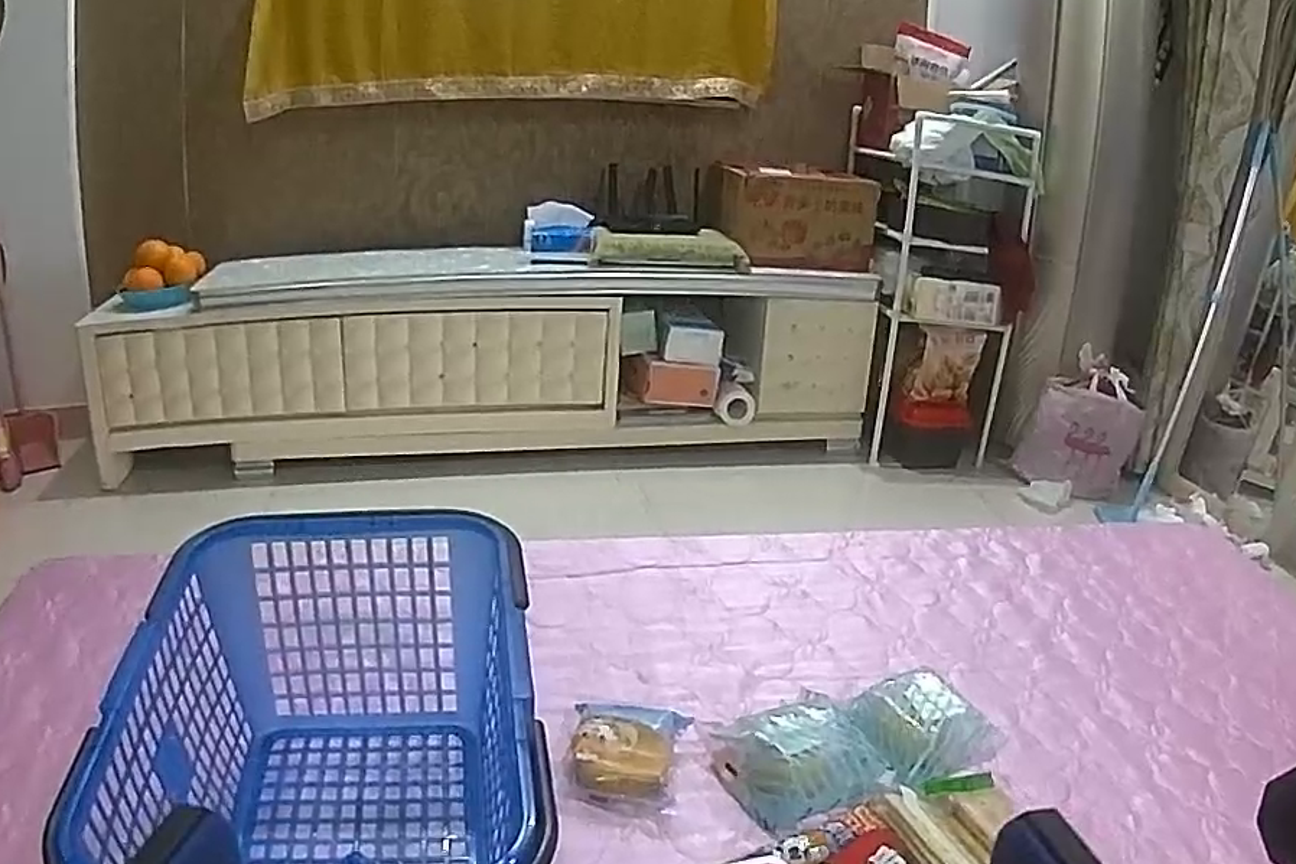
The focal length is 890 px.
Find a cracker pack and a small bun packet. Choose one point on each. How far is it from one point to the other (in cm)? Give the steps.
Cracker pack: pixel (951, 832), depth ≈ 41.2 cm
Small bun packet: pixel (627, 753), depth ≈ 46.0 cm
Offset across the image ≈ 16.9 cm
Depth offset = 46.0 − 41.2 = 4.8 cm
Distance = √(offset across the image² + depth offset²) = √(16.9² + 4.8²) = 17.6 cm
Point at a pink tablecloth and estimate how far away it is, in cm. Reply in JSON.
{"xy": [1175, 681], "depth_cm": 56.3}
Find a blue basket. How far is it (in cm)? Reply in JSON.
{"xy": [324, 760], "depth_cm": 46.7}
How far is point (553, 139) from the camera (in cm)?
186.0
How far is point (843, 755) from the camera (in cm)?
45.1
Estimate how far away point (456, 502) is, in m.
1.70
